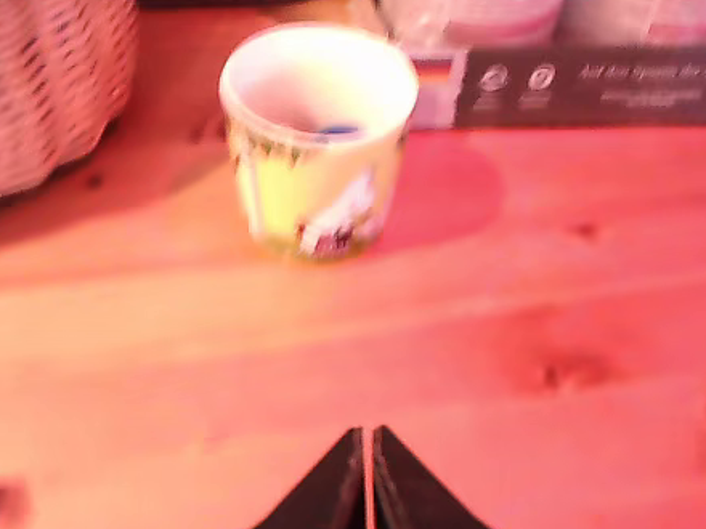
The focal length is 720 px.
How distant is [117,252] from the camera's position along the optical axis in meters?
0.339

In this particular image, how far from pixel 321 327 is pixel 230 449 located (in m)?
0.069

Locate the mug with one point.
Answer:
[316,140]

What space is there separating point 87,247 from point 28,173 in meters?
0.043

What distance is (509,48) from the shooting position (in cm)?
38.2

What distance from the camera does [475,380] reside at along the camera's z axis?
0.306 m

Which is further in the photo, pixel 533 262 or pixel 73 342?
pixel 533 262

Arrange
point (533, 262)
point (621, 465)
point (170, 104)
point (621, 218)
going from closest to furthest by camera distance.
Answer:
1. point (621, 465)
2. point (533, 262)
3. point (621, 218)
4. point (170, 104)

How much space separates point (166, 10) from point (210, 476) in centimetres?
33.3

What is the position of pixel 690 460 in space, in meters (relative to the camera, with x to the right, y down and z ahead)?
(0.133, 0.078, 0.288)

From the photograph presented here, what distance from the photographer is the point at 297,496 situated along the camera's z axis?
0.099 m

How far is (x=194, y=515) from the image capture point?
0.848 feet

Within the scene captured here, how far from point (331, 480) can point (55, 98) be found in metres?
0.278

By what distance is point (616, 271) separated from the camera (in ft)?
1.158

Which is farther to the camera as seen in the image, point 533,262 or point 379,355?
point 533,262

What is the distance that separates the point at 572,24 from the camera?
0.398m

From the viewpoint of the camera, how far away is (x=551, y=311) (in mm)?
333

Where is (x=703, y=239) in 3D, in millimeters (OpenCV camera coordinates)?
(177, -12, 373)
